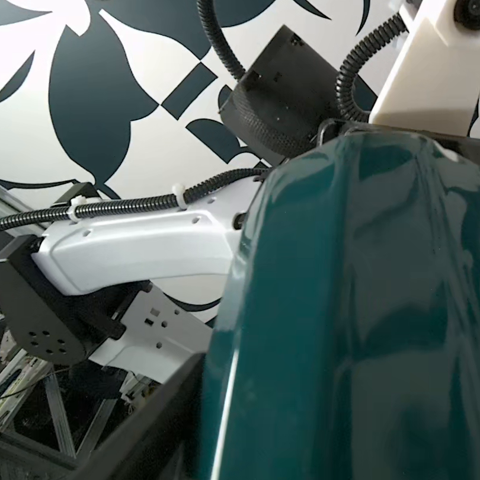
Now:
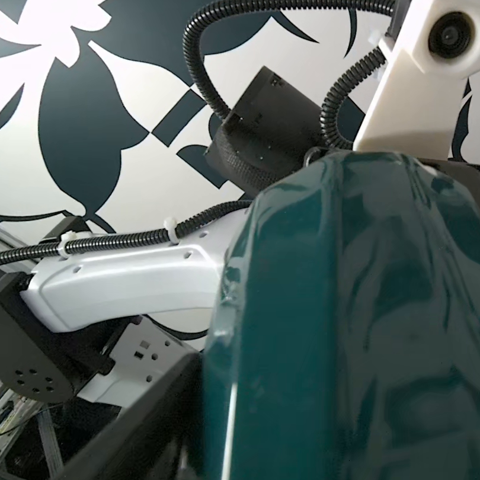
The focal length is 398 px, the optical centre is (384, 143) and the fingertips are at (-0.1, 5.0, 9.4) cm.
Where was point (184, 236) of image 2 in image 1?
[192, 201]
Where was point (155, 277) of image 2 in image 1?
[164, 242]
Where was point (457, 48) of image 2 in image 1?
out of view
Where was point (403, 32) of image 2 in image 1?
[426, 0]
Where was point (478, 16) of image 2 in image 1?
out of view
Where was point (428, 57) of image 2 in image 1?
[453, 28]
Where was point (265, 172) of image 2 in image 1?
[281, 133]
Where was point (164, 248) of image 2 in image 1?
[173, 213]
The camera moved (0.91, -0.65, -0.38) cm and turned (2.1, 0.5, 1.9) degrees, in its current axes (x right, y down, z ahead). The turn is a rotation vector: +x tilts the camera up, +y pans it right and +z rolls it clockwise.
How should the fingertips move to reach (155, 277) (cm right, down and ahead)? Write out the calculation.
In image 1: (164, 242)
Lens distortion: small, but non-square pixels can throw off triangulation
Depth ≈ 28.0 cm
Right of the camera ≈ -16.1 cm
Down from the camera ≈ 8.8 cm
Offset = (right, down, depth) - fingertips = (-16.1, 8.8, 28.0) - (-0.1, 5.0, 9.4) = (-16.0, 3.8, 18.6) cm
Between the fingers? no
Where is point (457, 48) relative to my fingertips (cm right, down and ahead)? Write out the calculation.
In image 1: out of view, so can't triangulate
Depth ≈ 17.1 cm
Right of the camera ≈ 3.1 cm
Down from the camera ≈ -3.8 cm
Offset = (right, down, depth) - fingertips = (3.1, -3.8, 17.1) - (-0.1, 5.0, 9.4) = (3.2, -8.8, 7.7) cm
Between the fingers? no
